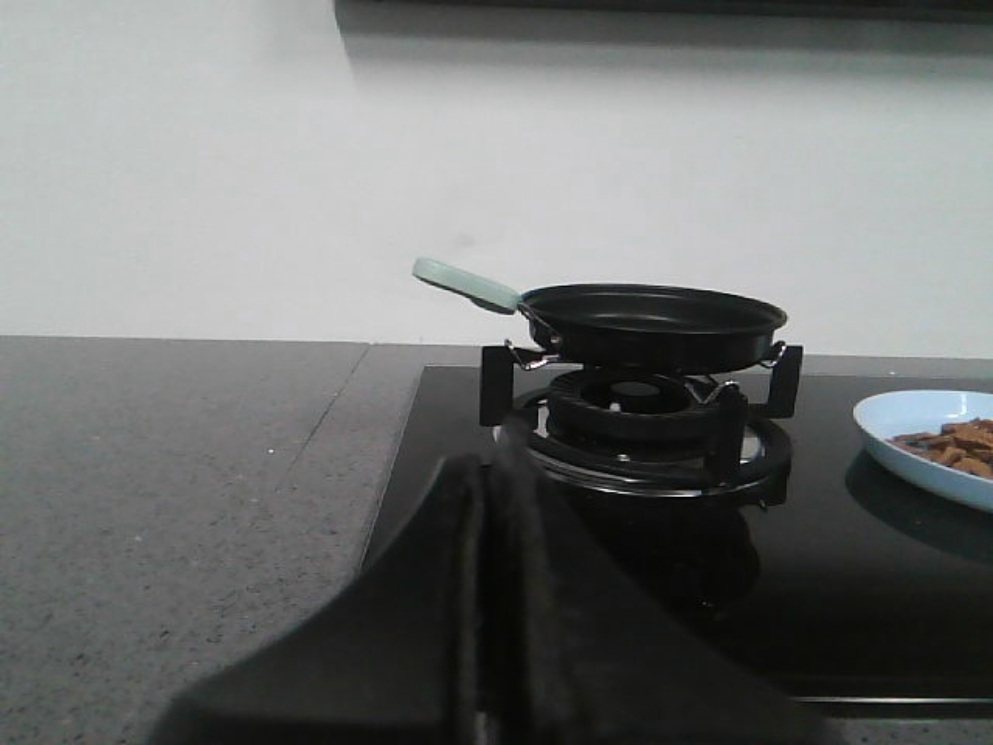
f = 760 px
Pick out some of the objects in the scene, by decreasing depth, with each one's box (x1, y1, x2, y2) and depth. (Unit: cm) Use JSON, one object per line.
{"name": "black frying pan", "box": [414, 259, 787, 374], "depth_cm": 52.2}
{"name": "light blue plate", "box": [853, 390, 993, 512], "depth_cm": 50.9}
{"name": "brown food piece", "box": [919, 435, 957, 449], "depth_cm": 46.0}
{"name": "brown food piece", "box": [936, 447, 968, 466], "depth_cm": 43.6}

